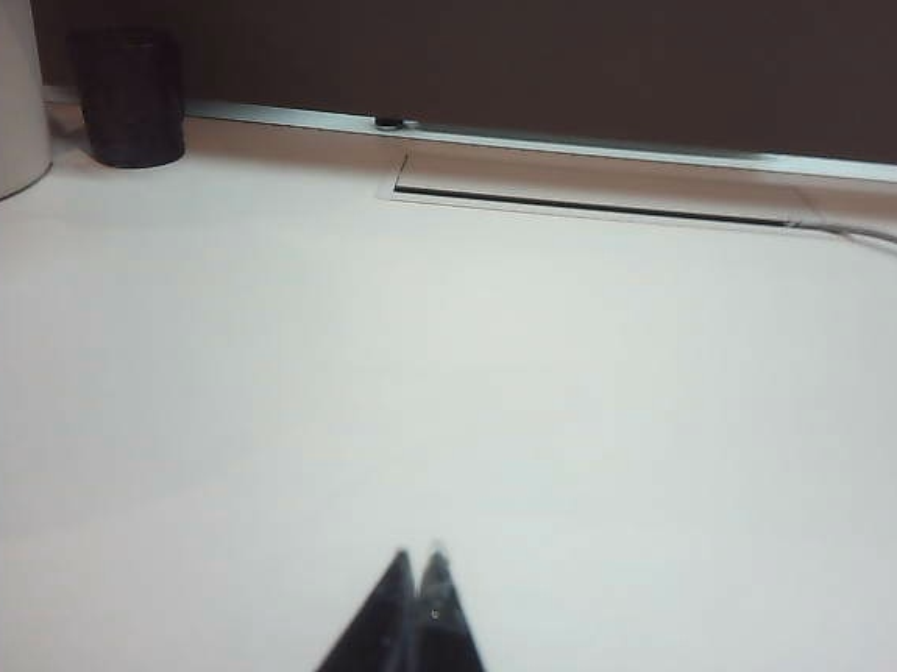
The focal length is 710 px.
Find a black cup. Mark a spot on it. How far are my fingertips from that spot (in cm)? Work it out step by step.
Where the fingertips would meet: pixel (421, 583), depth ≈ 9.5 cm
Black cup: pixel (131, 97), depth ≈ 57.5 cm
Ahead = object depth - fingertip depth = 57.5 - 9.5 = 48.0 cm
Right of the fingertips ≈ -28.0 cm
Down from the fingertips ≈ -20.1 cm
Straight-line distance = sqrt(ahead^2 + right^2 + down^2) = sqrt(48.0^2 + (-28.0)^2 + (-20.1)^2) = 59.1 cm
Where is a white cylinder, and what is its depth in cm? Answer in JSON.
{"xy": [7, 64], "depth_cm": 50.0}
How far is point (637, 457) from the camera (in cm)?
34.9
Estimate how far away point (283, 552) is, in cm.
28.5
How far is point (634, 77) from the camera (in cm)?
67.0
